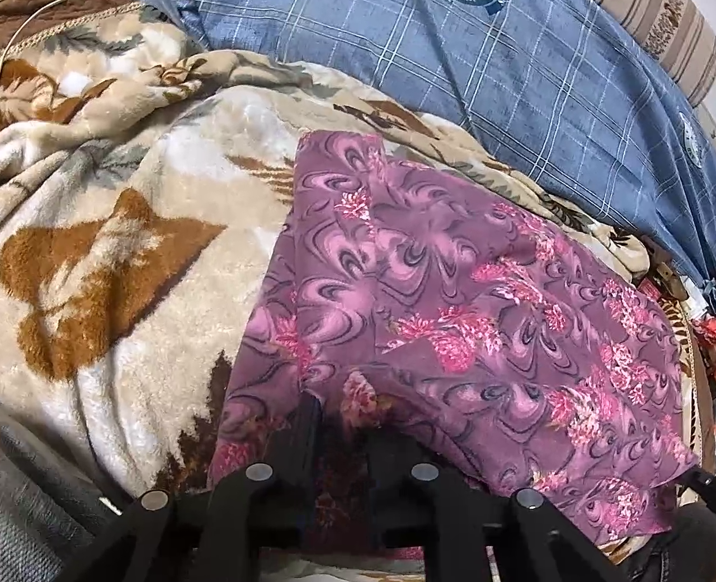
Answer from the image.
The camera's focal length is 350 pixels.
Point (222, 280) or point (177, 402): which one is farther away from the camera?
1) point (177, 402)
2) point (222, 280)
Answer: 2
Distance between point (188, 526) and the fleece blanket at (97, 263) please
1) 70 mm
2) 131 mm
Answer: 2
Can you tell if point (188, 526) is closer to the camera than point (381, 306)?
1) No
2) Yes
Answer: 2
